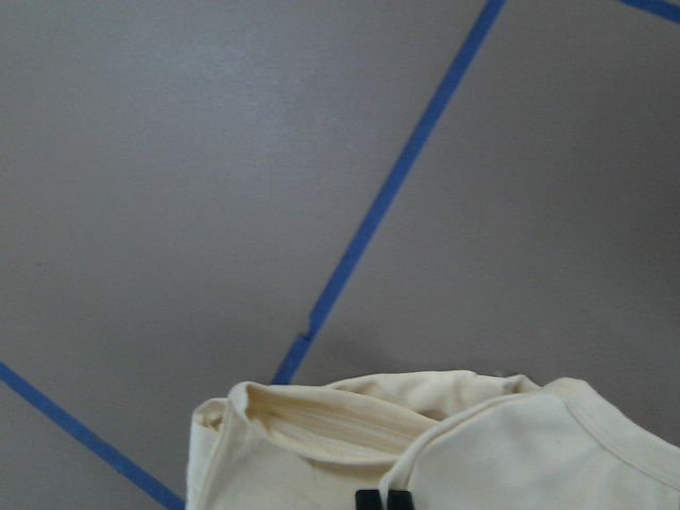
Input: Work out how far point (509, 322) is from the camera's viewpoint. Use cm.
Output: ~27.2 cm
Input: Find the depth of point (286, 32). Use cm.
Output: ~32.4 cm
Input: Give the range difference of point (191, 41) relative to point (481, 98). Use cm.
Output: ~4.6 cm
Input: what depth is point (330, 225) at
Use cm.
Output: ~30.0 cm
Input: Distance from camera to point (447, 68): does it exceed 20 cm?
Output: yes
Input: Distance from camera to point (202, 327): does it exceed 44 cm?
Output: no
